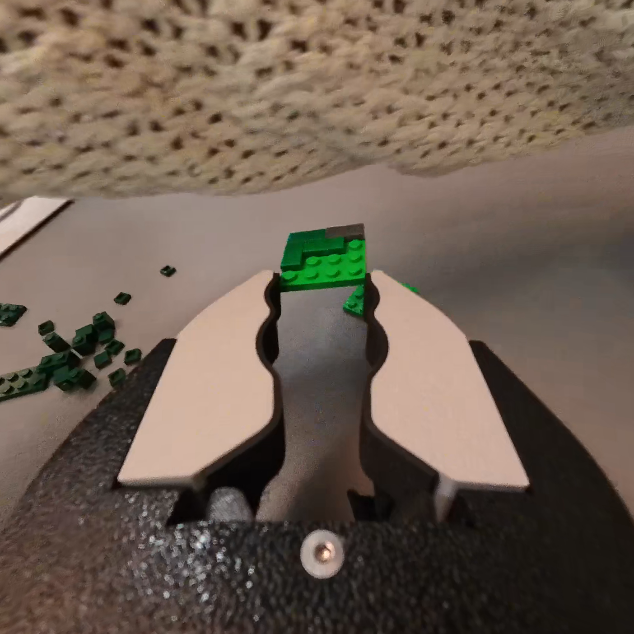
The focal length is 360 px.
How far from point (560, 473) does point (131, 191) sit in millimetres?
143

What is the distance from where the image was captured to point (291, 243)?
0.15 metres

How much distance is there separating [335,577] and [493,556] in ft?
0.07

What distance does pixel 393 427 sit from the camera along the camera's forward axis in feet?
0.24

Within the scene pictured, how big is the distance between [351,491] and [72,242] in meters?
0.29

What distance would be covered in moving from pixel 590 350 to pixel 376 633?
18.3cm

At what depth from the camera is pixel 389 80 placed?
105 millimetres

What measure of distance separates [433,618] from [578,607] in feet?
0.06

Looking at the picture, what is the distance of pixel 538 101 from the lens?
0.393 ft

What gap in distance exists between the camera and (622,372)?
168 millimetres

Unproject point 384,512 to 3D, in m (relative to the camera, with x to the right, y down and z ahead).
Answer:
(0.027, 0.076, 0.147)

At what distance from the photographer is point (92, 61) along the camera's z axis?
0.282 feet

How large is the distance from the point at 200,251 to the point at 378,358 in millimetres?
203

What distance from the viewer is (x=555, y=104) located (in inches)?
4.82

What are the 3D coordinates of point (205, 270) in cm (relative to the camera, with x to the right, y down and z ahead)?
(-7.7, -3.3, 25.2)

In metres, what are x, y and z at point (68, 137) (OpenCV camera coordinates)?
(-0.068, -0.050, 0.098)

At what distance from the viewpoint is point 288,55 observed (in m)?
0.10

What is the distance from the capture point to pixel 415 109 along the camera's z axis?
0.11m
